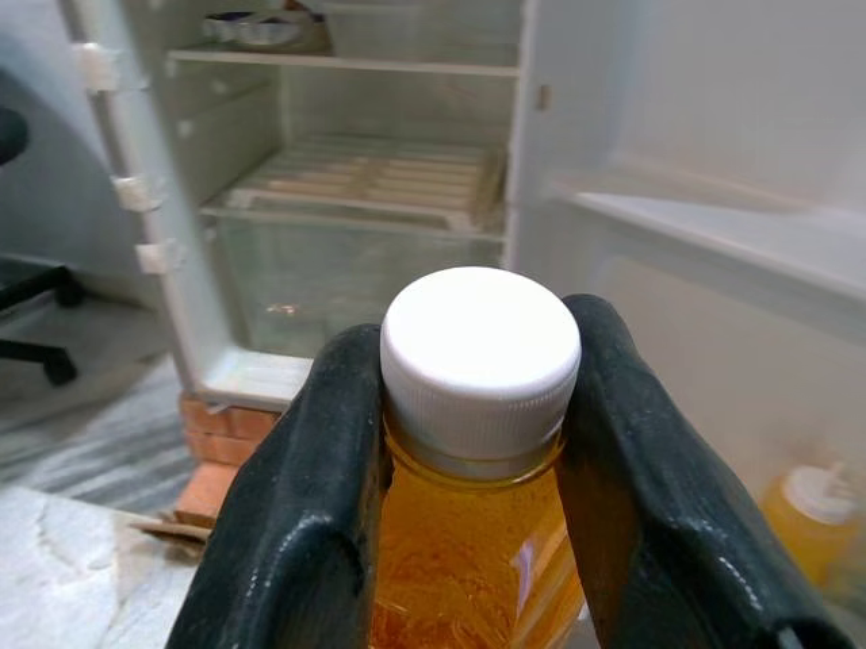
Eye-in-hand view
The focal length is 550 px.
Tell me the width of the white cap at column 479, row 344 in the real world. Answer in a sentence.
I'd estimate 2.5 cm.
For the bottle at column 476, row 573 and the white cap at column 479, row 344, which is farther from the camera? Tell me briefly.
the bottle
Please estimate how far the bottle at column 476, row 573 lies from the white cap at column 479, row 344. Tell me briefly.
Around 4.6 cm, point to point.
